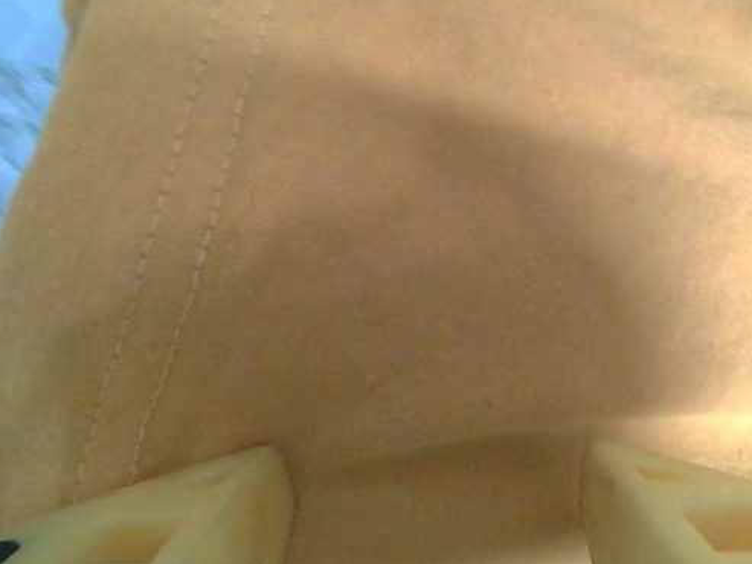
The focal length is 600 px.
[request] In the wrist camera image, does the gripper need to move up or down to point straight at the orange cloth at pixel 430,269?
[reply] up
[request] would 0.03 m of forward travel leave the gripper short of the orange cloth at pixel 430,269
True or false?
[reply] False
